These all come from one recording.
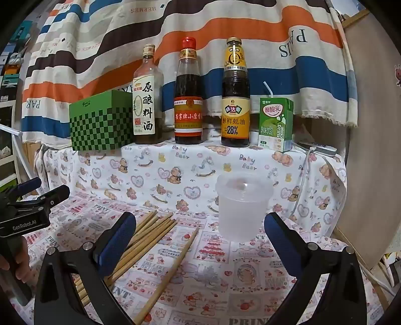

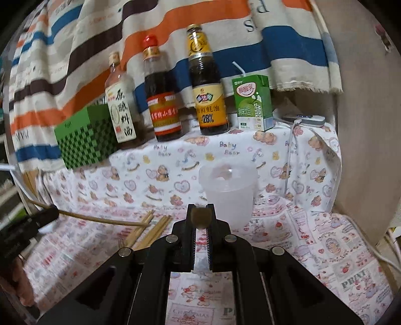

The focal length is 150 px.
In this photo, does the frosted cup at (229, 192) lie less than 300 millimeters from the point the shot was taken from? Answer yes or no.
Yes.
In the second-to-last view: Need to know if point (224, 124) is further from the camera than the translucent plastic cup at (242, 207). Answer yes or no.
Yes.
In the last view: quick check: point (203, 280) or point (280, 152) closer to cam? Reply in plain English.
Looking at point (203, 280) and point (280, 152), the camera sits closer to point (203, 280).
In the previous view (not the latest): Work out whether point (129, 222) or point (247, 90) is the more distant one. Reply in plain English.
Looking at point (129, 222) and point (247, 90), the one further back is point (247, 90).
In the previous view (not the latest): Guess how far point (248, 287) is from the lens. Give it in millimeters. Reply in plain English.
Point (248, 287) has a depth from the camera of 150 millimeters.
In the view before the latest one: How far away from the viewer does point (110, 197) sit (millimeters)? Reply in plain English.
Seen from the camera, point (110, 197) lies at a depth of 370 millimeters.
